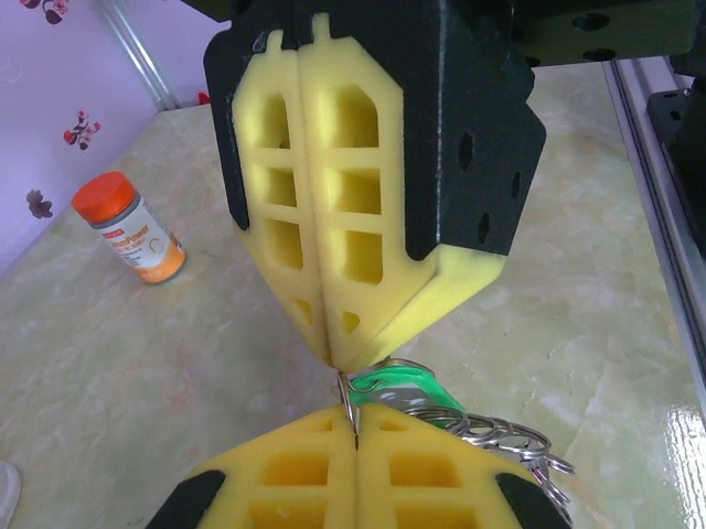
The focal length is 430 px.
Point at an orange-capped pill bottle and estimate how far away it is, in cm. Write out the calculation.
Pixel: (108, 201)
Opposite edges: (89, 181), (178, 272)
Size in pixels = √((178 − 89)² + (272 − 181)²) = 127 px
Actual size ≈ 11.6 cm
Depth = focal length × actual size / size in pixels = 430 × 11.6 / 127 = 39.3 cm
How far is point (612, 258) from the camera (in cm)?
31.9
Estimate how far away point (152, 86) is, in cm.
79.3
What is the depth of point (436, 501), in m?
0.059
